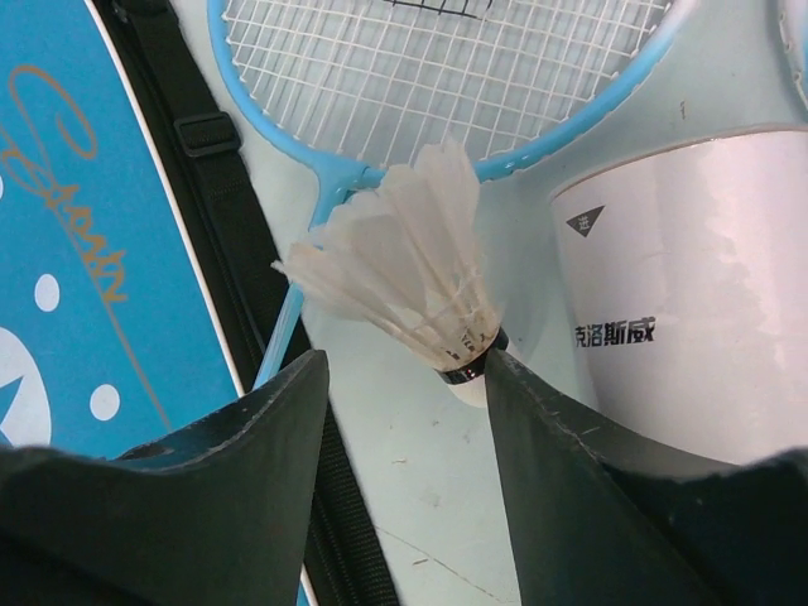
Could you estimate how far the blue racket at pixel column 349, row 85 is from the gripper's fingertips in each direction? Please give signed x, y, z in cm, where the axes are x right, y down, z forward.
(-2.2, -10.3, 4.3)
What is the position of the white shuttlecock relative to the gripper's fingertip point, as x, y, z in cm with camera axes x right, y down, z forward?
(-0.3, -2.8, -2.1)
